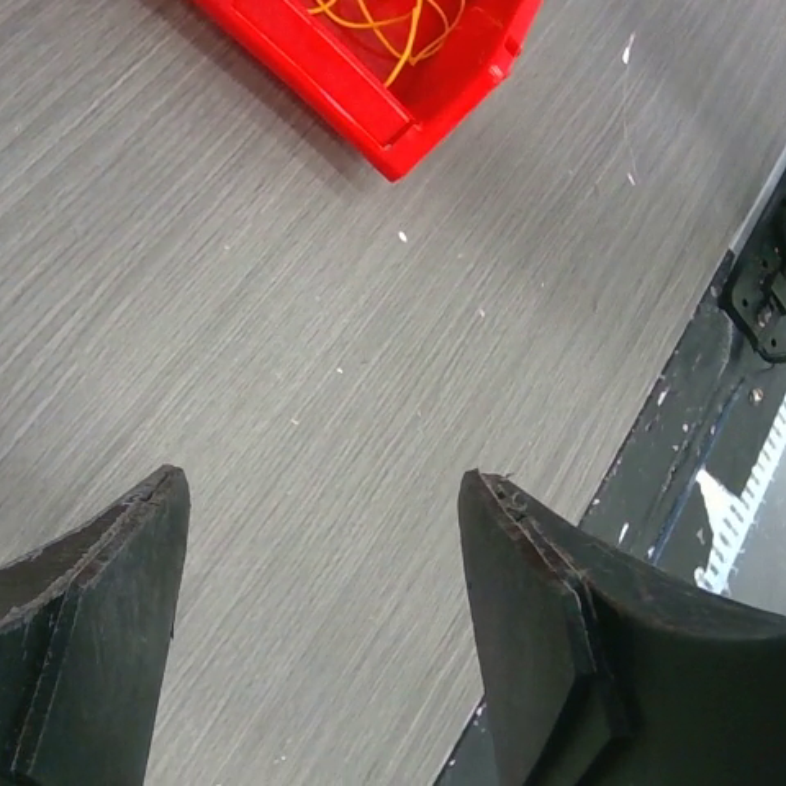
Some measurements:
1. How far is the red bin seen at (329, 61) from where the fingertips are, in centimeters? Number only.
22.7
